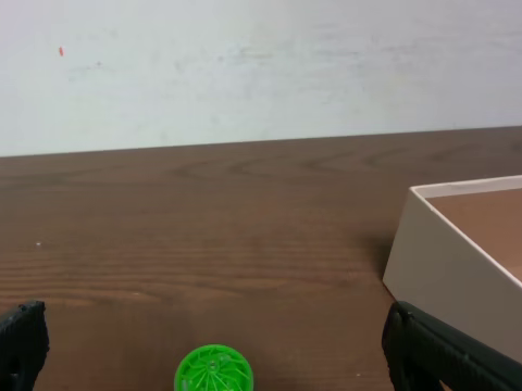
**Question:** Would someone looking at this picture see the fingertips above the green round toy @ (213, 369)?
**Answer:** Yes.

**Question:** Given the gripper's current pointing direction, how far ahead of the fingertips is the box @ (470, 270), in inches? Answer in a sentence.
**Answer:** Counting only the direction the gripper points, the box @ (470, 270) is ahead of the jaw tips by 4.1 in.

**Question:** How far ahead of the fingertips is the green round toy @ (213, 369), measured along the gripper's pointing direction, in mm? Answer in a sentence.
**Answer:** For the fingertips to be even with the green round toy @ (213, 369), the arm must advance 84 mm.

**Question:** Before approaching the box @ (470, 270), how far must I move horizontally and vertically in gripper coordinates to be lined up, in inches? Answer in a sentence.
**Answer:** The alignment correction needed for the box @ (470, 270) in the tool frame is 6.3 in to the right and 2.5 in down.

